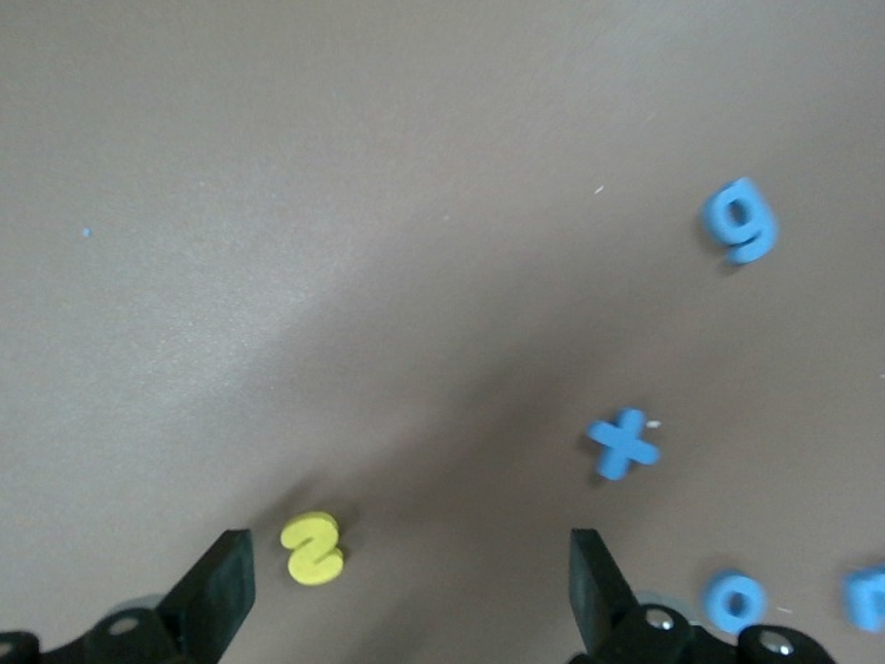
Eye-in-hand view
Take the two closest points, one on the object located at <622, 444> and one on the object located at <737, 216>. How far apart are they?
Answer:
8 centimetres
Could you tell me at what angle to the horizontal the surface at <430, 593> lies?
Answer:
0°
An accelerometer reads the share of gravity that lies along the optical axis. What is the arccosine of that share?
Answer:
9°
